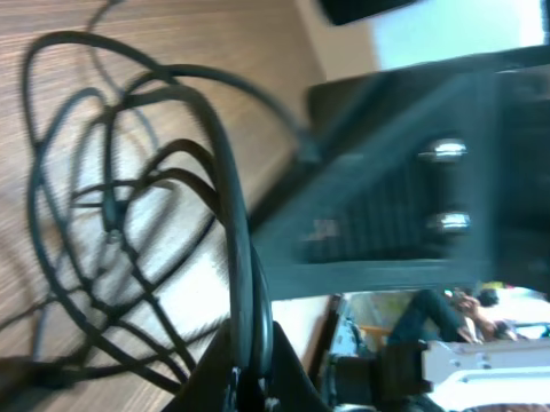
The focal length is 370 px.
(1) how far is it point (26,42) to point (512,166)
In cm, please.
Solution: My estimate is 32.6 centimetres.
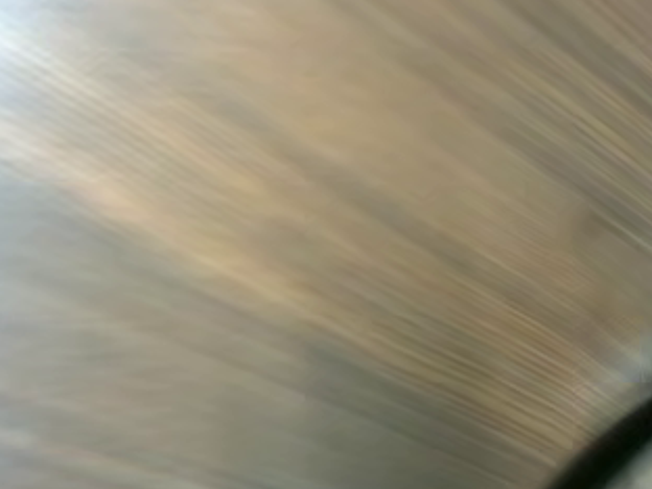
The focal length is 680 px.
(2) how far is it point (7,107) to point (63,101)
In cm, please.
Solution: My estimate is 1.5 centimetres.
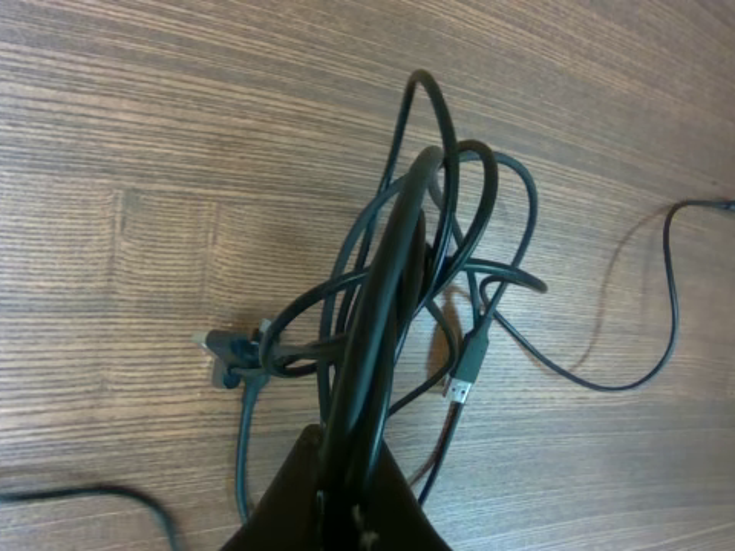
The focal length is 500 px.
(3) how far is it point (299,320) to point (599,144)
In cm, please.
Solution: My estimate is 22.2 centimetres.
